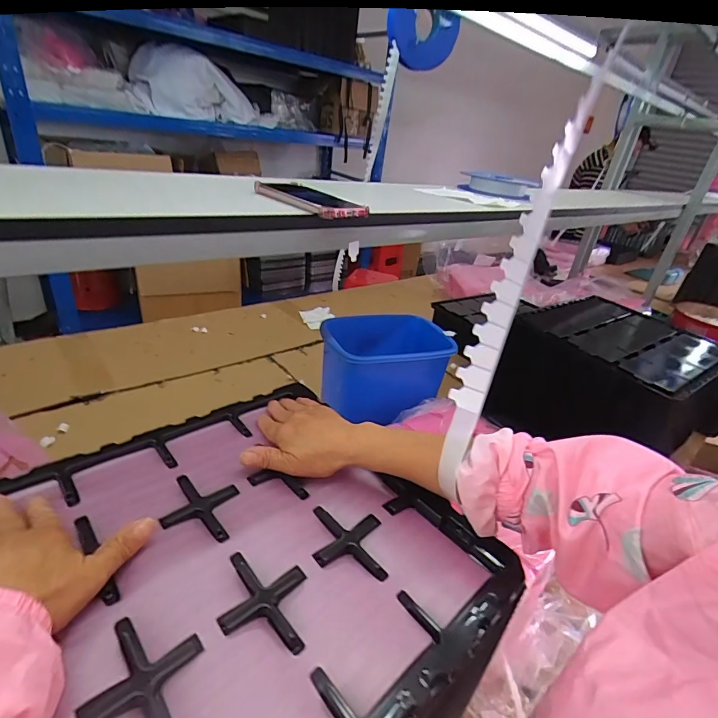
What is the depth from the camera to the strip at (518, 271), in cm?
35.8
